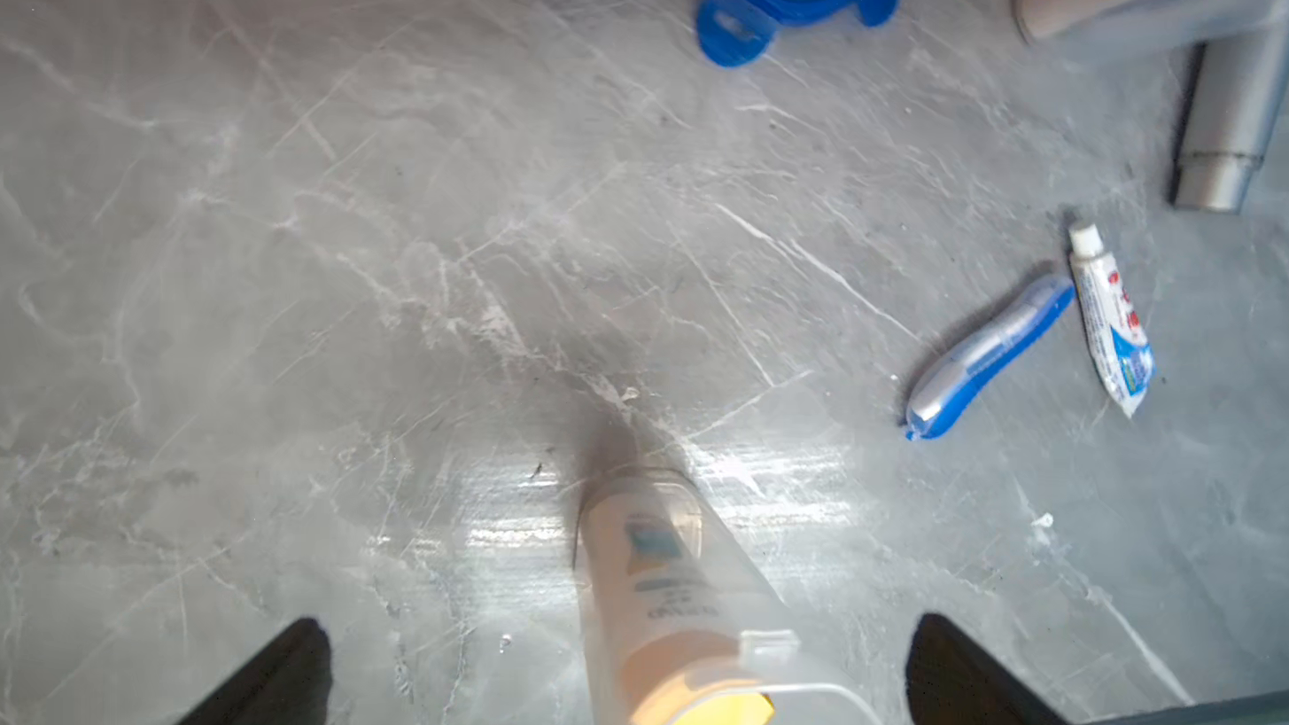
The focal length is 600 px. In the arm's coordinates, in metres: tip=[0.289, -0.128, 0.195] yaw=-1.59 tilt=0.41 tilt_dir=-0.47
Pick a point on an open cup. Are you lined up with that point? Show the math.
Open cup: at (710, 666)
Where the gripper would land: (550, 388)
Error right in the picture: about 0.034 m
Error up in the picture: about -0.045 m
Picture right, in the arm's axes = (cos(yaw), sin(yaw)) = (cos(-1.59), sin(-1.59)) = (-0.019, -1.000)
Picture up, in the arm's axes = (-sin(yaw), cos(yaw)) = (1.000, -0.019)
Move = error right * picture right + error up * picture up = 0.034 * (-0.019, -1.000) + (-0.045) * (1.000, -0.019) = (-0.046, -0.033) m
New position = tip + move = (0.289, -0.128) + (-0.046, -0.033) = (0.243, -0.161) m
Distance to move = sqrt((-0.046)^2 + (-0.033)^2) = 0.057 m
Lined up (within 0.02 m)? 0.057 >= 0.02, so no
